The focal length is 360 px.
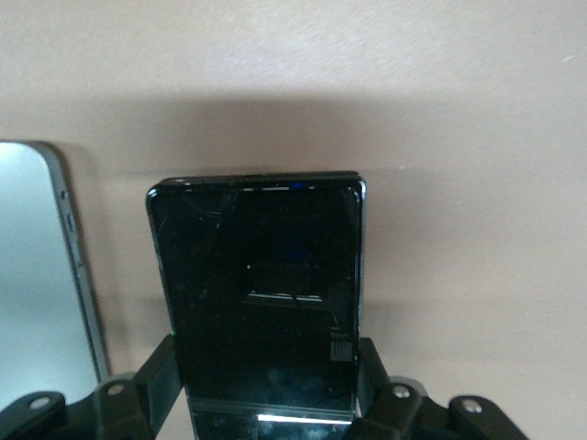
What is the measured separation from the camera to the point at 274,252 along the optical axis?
0.407 ft

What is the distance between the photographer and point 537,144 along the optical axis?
13.5 centimetres

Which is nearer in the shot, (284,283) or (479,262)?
(284,283)

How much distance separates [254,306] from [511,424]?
8.5 cm

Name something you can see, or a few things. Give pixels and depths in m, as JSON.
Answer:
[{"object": "phone", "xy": [258, 294], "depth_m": 0.130}]

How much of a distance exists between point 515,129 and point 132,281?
17.2 centimetres

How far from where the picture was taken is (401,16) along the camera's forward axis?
0.401 feet

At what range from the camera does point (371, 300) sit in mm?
161

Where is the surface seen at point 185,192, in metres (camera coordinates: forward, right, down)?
(0.119, -0.037, -0.010)

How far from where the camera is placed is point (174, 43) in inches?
5.00

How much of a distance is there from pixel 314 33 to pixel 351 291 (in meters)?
0.093

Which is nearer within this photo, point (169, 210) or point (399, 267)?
point (169, 210)

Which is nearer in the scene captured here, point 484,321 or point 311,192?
point 311,192

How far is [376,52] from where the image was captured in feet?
0.414

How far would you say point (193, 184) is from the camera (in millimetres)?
119

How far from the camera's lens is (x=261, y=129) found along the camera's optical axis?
13.7 centimetres

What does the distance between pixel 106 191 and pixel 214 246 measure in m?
0.058

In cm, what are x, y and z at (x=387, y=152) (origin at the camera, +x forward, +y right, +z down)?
(13.8, 3.6, -2.7)
